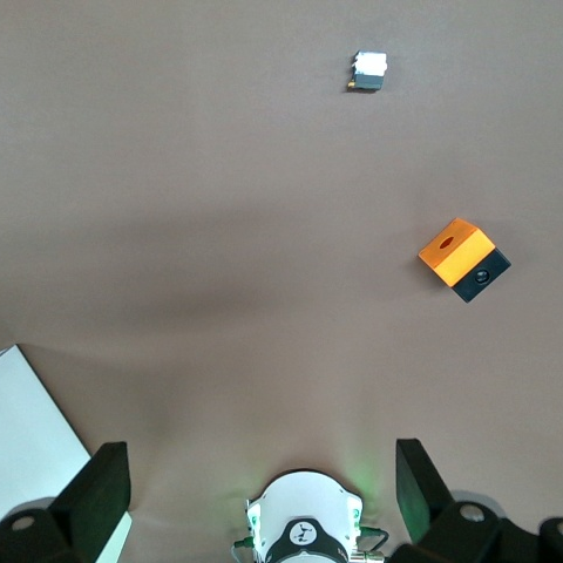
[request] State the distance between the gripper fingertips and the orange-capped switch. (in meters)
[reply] Approx. 0.445 metres.
